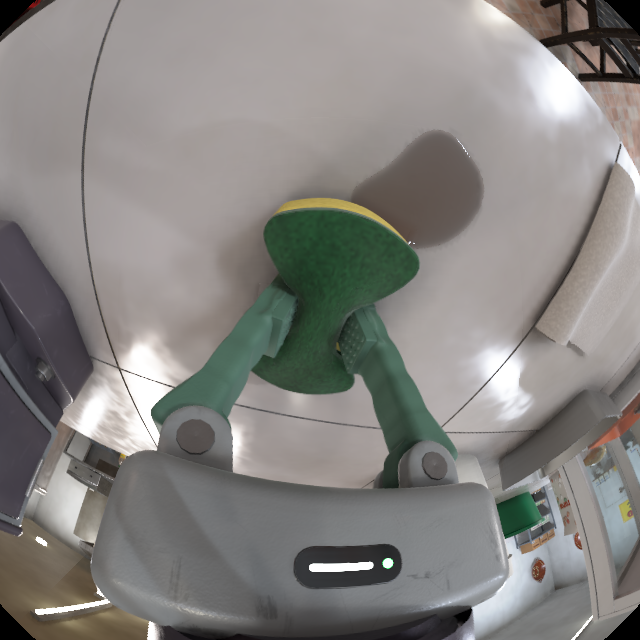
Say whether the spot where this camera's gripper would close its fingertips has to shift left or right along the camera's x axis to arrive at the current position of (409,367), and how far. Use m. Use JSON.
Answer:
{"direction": "right", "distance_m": 0.065}

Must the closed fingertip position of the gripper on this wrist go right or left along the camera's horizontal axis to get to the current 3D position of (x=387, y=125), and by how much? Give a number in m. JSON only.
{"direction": "right", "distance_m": 0.030}

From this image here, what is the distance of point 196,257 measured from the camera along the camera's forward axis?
12.8 cm

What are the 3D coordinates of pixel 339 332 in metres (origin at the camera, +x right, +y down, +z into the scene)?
(0.009, 0.006, 0.119)

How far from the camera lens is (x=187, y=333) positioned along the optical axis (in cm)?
16.2

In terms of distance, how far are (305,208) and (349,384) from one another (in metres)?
0.094

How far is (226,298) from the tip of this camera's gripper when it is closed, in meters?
0.056

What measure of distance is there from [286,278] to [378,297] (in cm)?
3.9

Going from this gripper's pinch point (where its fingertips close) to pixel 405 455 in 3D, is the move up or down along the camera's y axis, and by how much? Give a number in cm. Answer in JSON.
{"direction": "down", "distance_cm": 5.0}

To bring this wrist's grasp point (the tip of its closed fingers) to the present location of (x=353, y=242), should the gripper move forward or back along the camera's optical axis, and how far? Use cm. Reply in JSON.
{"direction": "back", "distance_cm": 4.4}

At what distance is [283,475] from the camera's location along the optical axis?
32.1 cm

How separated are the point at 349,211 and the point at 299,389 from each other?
0.318 ft

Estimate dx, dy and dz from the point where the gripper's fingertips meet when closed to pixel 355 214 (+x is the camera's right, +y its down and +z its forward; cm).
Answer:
(1.3, -2.7, -4.9)

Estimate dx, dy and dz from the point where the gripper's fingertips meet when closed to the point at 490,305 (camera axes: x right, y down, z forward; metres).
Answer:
(0.112, 0.001, 0.009)

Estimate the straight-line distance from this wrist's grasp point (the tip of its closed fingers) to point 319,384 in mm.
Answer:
46

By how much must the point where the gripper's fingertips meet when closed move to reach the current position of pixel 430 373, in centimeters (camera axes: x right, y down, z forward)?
(8.5, 5.2, 4.7)

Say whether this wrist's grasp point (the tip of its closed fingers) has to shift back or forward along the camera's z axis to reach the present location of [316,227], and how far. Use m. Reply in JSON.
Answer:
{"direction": "back", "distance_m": 0.047}

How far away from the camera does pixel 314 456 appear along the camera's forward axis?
0.273 metres

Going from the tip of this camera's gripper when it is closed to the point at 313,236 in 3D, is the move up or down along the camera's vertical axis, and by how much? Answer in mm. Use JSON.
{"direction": "up", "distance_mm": 19}

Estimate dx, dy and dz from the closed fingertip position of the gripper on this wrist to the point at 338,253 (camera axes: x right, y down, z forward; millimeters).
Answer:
(7, -14, -42)
